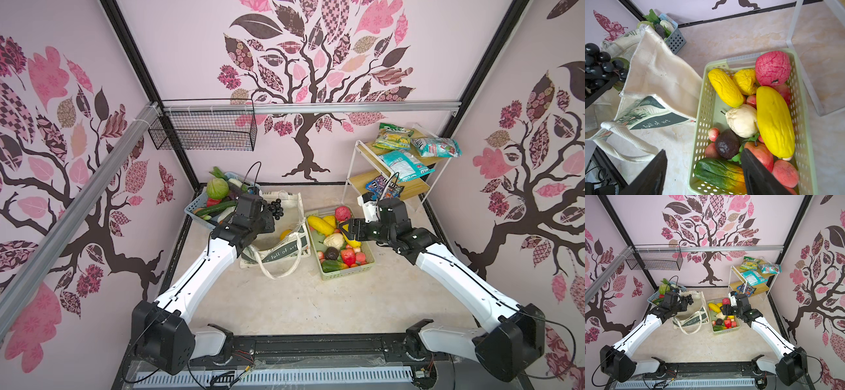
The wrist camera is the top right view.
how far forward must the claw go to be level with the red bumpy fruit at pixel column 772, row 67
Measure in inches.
5.5 in
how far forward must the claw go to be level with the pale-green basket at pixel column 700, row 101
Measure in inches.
7.2 in
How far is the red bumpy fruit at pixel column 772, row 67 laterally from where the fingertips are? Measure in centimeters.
Right: 13.2 cm
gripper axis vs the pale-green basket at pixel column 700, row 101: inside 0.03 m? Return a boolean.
False
